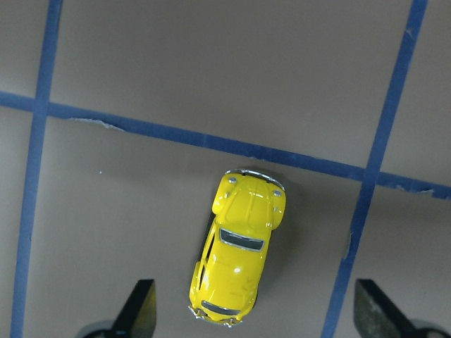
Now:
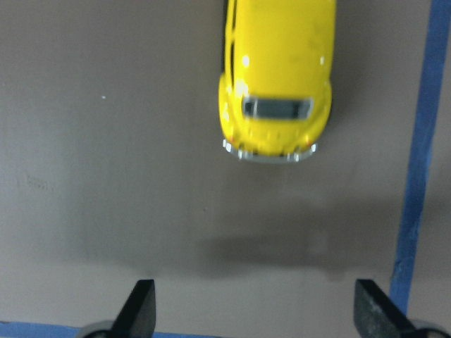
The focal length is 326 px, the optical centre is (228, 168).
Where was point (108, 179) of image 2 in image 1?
hidden
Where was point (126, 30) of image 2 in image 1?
[157, 243]
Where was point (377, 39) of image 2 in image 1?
[310, 269]
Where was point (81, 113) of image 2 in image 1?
[121, 286]
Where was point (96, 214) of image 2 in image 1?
out of view
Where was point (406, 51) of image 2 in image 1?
[327, 278]
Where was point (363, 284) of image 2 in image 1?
on the gripper
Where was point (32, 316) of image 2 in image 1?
out of view
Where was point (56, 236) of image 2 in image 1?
out of view
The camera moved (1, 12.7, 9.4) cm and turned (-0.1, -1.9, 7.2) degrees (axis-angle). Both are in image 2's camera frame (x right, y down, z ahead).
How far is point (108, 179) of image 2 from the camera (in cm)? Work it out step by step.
Same point in image 1: hidden, so can't triangulate
Estimated depth ≈ 16.5 cm
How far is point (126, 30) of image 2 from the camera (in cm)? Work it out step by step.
Same point in image 1: (157, 243)
Lens distortion: small
Corrected for the turn = (157, 243) rotated by (0.1, 1.9, -7.2) degrees = (178, 250)
Parallax in y = 250 - 30 = 220 px
Pixels from centre = 250 - 168 = 82 px
Depth = (focal length * move down - pixels from centre * move ahead) / parallax = (326 * 12.7 - 82 * 9.4) / 220 = (4140.2 - 770.8) / 220 = 3369.4 / 220 = 15.3 cm
